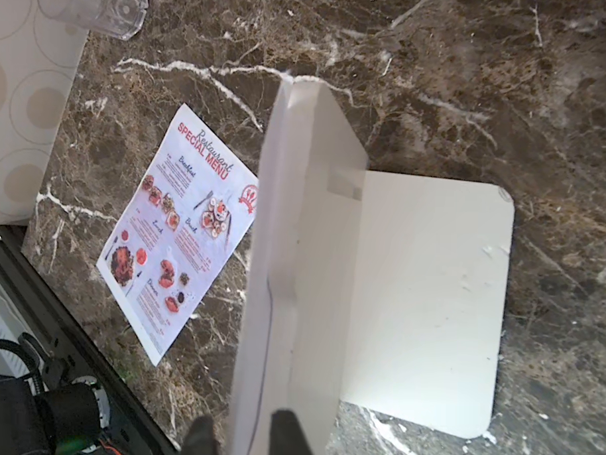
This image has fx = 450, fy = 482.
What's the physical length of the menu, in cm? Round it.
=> 21
